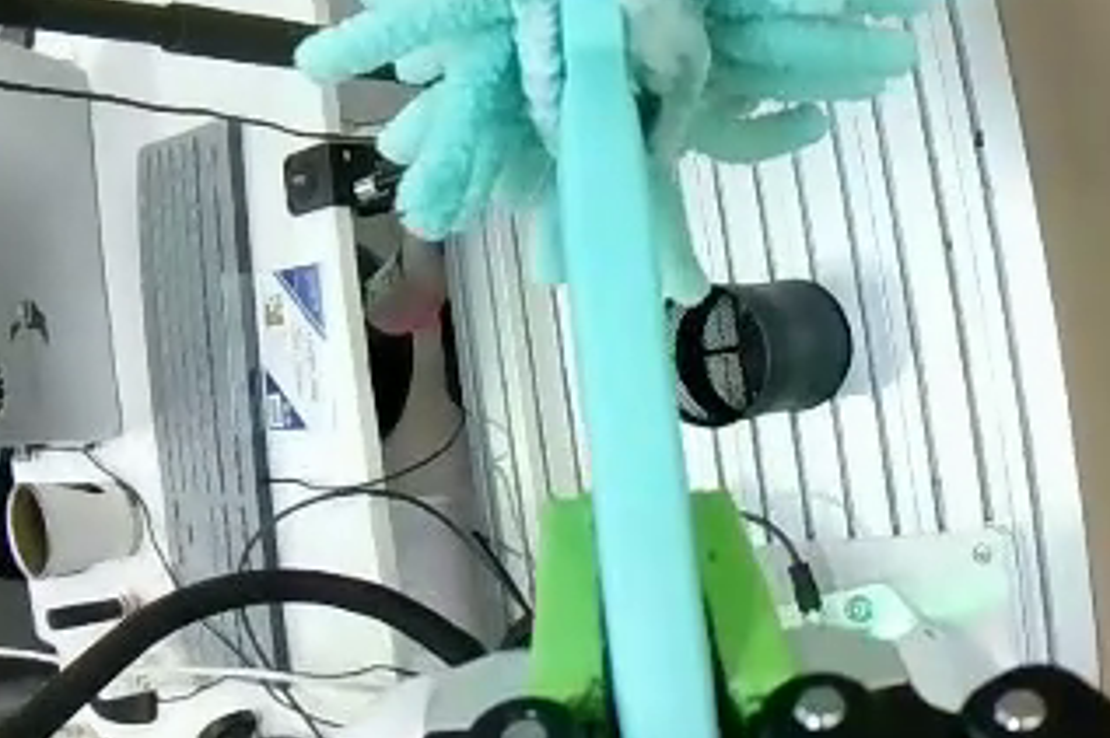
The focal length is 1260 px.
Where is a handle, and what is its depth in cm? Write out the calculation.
Position in the image: (628, 382)
Edge pixels: (592, 495), (686, 483)
Span in the image = √((686 - 592)² + (495 - 483)²) = 95 px
Actual span ≈ 1.0 cm
Depth = focal length × actual span / span in the image = 1260 × 1.0 / 95 = 13.3 cm
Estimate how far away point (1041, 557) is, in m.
0.661
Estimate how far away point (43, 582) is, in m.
1.079
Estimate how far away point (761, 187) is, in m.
0.792
